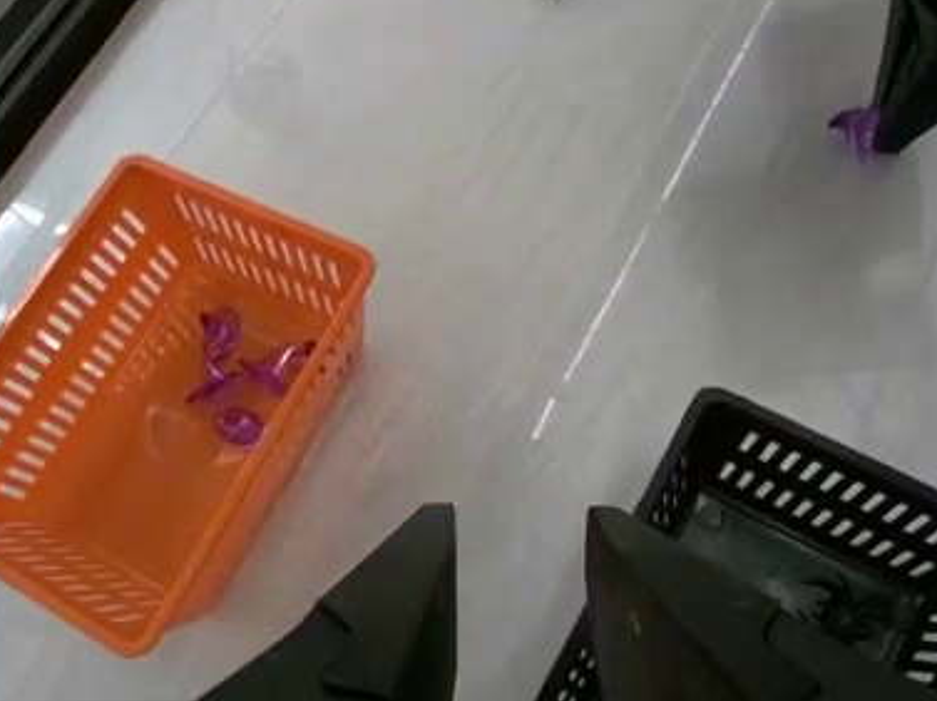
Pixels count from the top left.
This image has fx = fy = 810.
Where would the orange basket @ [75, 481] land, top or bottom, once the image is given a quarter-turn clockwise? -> Top
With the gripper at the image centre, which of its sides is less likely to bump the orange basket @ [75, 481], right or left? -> Right
